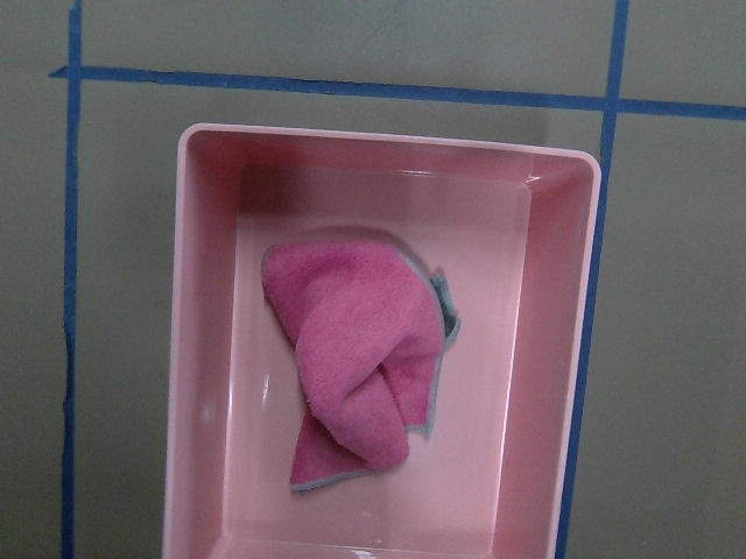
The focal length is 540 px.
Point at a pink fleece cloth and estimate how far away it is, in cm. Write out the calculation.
Pixel: (358, 311)
Edge pixels: (351, 241), (383, 469)
Apparent size = sqrt((383 - 351)^2 + (469 - 241)^2) = 230 px
Physical size ≈ 17.4 cm
Distance = focal length * physical size / apparent size = 540 * 17.4 / 230 = 40.9 cm
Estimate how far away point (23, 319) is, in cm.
42.3
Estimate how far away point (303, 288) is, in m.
0.387
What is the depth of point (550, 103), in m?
0.407
